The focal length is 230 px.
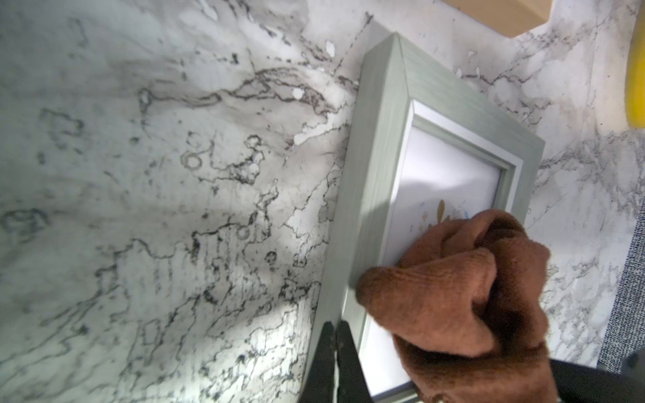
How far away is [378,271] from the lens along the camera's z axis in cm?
9.3

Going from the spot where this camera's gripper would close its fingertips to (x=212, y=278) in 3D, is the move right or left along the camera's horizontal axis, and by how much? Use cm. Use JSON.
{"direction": "left", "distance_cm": 4.3}

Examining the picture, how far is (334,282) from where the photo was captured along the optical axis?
0.099 metres

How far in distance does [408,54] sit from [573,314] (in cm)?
36.3

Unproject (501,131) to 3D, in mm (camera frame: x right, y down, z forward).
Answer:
(98, -39, 128)

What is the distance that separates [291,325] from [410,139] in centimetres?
9.9

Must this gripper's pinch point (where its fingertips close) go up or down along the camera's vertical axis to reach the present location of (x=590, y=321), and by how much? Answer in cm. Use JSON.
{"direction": "down", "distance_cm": 9.9}

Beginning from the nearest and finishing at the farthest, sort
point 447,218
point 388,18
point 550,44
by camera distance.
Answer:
point 388,18 → point 447,218 → point 550,44

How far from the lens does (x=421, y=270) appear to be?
9.1 cm

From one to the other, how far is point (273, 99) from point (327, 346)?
3.31 inches

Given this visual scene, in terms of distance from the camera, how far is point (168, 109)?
0.069m

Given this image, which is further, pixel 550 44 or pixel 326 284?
pixel 550 44

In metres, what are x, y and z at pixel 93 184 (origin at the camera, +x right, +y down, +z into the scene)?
(-0.066, -0.005, 0.063)

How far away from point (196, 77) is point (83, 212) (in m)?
0.049

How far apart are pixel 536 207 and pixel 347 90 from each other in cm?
19.5

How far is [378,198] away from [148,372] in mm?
104

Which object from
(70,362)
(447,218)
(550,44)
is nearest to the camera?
(70,362)

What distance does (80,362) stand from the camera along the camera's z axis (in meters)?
0.069

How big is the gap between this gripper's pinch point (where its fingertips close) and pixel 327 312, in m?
0.007

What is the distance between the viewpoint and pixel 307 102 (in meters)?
0.089

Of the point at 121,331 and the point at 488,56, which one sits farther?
the point at 488,56

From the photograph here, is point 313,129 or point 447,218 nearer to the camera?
point 313,129

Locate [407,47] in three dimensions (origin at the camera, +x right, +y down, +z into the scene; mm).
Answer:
(33, -60, 93)

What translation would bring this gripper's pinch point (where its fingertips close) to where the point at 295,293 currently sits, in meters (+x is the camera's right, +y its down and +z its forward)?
(-0.015, -0.013, 0.005)

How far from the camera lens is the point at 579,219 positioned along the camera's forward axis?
23.1 cm

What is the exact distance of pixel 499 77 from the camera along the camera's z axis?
0.456ft

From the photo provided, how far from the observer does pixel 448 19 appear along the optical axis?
0.114 meters
